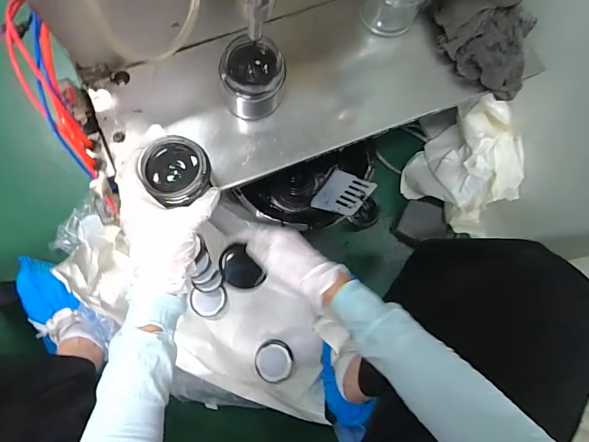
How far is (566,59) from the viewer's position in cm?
60.0

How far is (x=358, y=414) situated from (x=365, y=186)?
14.59 inches

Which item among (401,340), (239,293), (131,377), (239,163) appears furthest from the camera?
(239,293)

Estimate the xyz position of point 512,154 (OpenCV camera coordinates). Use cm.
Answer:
(34.9, -10.8, 64.9)

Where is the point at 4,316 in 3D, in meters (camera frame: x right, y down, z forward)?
(-0.529, 0.173, 0.665)

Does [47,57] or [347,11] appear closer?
[47,57]

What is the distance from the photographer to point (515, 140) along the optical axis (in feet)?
2.13

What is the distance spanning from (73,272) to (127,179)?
0.864 feet

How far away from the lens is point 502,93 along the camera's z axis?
1.523ft

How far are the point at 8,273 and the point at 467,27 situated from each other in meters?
0.82

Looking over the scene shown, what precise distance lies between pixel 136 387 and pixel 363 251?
52.7 centimetres

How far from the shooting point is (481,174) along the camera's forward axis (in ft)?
2.09

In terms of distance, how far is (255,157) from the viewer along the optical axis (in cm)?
60.7

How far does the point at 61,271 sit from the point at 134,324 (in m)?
0.26

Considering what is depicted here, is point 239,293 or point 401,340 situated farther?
point 239,293

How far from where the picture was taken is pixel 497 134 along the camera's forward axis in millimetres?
622

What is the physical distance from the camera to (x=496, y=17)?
43.7 centimetres

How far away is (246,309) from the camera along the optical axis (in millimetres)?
689

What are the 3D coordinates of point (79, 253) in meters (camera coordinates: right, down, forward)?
(-0.313, 0.047, 0.538)

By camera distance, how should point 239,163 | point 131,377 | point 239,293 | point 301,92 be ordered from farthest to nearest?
point 239,293 → point 301,92 → point 239,163 → point 131,377

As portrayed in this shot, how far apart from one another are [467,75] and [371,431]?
1.450 ft

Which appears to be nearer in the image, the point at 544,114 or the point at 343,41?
the point at 343,41

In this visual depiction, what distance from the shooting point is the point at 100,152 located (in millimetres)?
409
